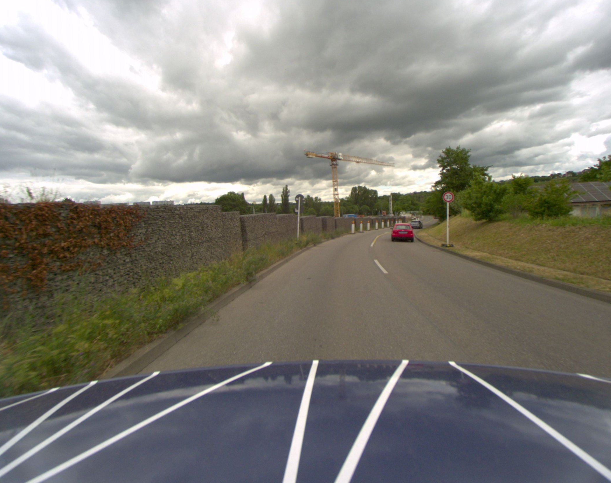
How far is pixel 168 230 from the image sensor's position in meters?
6.13

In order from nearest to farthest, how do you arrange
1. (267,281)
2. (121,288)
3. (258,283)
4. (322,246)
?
(121,288)
(258,283)
(267,281)
(322,246)

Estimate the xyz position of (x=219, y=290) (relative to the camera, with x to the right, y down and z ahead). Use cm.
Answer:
(-155, 88, 498)

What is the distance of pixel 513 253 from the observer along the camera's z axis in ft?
34.3

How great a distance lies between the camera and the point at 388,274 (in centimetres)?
836

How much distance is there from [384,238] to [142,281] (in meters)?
20.6

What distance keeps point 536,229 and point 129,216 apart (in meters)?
15.1

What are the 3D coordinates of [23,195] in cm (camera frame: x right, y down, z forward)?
(-383, -64, 375)

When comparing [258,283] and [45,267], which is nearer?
[45,267]

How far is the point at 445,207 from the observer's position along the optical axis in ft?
150

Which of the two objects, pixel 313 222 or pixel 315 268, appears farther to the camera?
pixel 313 222

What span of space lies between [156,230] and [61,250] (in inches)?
77.4

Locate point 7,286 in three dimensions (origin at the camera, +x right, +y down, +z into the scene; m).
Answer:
(-3.36, 0.50, 3.18)

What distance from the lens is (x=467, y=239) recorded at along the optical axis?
53.0ft

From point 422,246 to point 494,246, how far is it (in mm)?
5387

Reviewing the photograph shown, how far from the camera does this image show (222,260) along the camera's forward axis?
8632mm

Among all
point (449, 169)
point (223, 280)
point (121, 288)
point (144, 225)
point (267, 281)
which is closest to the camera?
point (121, 288)

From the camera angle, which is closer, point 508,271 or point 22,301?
point 22,301

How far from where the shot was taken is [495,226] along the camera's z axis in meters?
15.2

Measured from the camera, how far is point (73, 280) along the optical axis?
156 inches

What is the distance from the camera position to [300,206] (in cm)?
1625

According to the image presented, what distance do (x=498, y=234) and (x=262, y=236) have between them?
1219 centimetres

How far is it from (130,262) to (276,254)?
5499 millimetres
